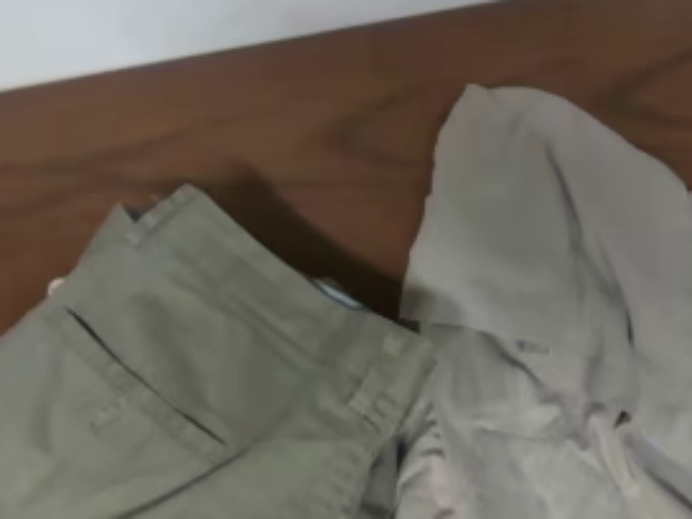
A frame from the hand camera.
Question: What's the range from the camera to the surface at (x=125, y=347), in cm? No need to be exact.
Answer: 46cm

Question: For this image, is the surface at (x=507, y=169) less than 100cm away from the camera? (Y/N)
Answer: Y

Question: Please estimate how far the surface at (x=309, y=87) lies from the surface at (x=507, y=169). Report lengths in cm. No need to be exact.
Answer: 17cm

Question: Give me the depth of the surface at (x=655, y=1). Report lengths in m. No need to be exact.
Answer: 0.61m

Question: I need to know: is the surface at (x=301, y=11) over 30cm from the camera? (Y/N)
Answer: Y

